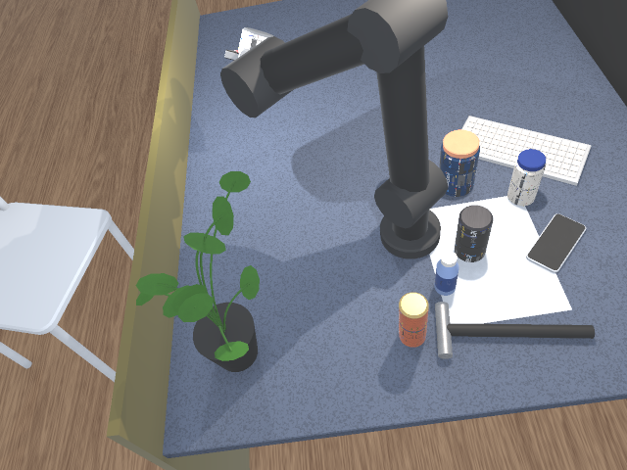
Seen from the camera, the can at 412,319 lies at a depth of 90.0 cm.
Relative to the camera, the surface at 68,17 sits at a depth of 339.3 cm.
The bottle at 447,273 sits 99.1 cm from the camera.
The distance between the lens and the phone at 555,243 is 108.3 cm.
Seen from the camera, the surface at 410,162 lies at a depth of 92.1 cm.
